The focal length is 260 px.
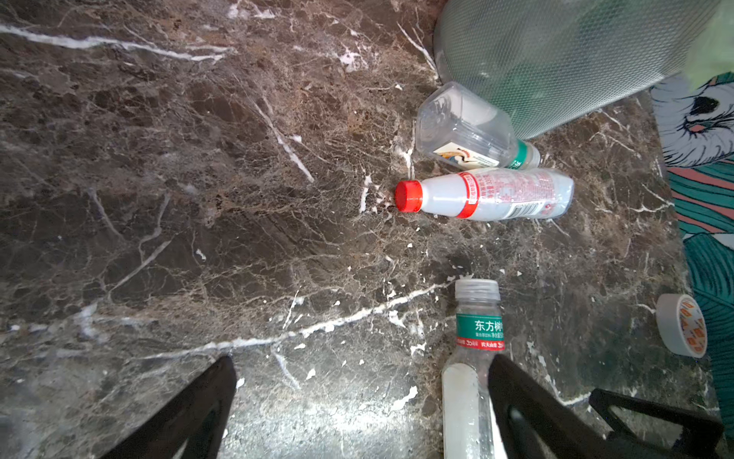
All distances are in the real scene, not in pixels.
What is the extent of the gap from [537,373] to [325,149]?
345 millimetres

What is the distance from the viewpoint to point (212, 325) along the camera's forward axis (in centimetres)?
19.5

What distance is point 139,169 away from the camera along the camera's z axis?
7.71 inches

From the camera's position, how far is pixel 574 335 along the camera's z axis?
1.125ft

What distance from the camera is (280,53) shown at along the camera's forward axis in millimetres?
257

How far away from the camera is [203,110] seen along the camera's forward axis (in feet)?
0.722

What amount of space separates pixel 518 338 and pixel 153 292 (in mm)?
366

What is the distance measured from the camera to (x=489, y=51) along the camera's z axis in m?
0.275

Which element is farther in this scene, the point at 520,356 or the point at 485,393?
the point at 520,356

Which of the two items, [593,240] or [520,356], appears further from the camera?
[593,240]

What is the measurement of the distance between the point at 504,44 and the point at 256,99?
9.94 inches

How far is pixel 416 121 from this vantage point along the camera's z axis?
0.292 m

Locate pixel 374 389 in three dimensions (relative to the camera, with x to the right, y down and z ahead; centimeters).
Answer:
(1.4, 14.1, 23.2)

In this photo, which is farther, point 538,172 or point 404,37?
point 404,37

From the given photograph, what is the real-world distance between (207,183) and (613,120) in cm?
69.0

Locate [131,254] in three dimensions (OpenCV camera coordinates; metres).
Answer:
(-0.164, 0.022, 0.185)

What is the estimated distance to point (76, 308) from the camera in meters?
0.169
